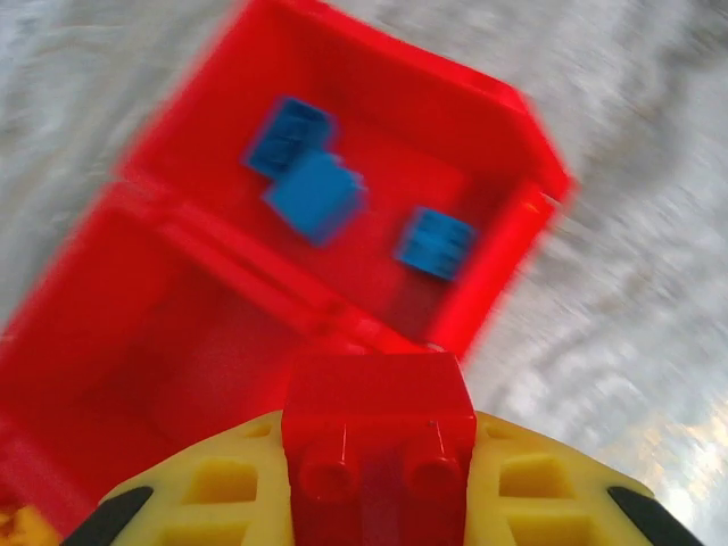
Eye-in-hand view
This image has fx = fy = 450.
| sensor-to-red brick at (379, 438) distance | 7.0 centimetres |
| excess range of the point at (212, 300) relative to the divider at (245, 267) | 7.9 centimetres |
| depth to the tray at (502, 273) | 20.8 centimetres |
| closest between the point at (676, 175) and the point at (236, 491) | the point at (236, 491) |
